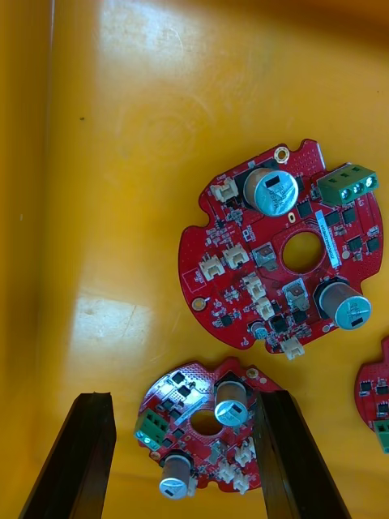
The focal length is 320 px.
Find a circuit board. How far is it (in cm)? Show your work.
Location: (352, 242)
Endpoints: (205, 328), (322, 201)
Size in the image = sqrt((322 - 205)^2 + (328 - 201)^2) = 173 px
Physical size ≈ 7.3 cm
Depth = focal length * physical size / size in the image = 320 * 7.3 / 173 = 13.5 cm
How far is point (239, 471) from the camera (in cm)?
18.2
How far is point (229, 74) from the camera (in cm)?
11.8
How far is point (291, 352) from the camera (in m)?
0.146
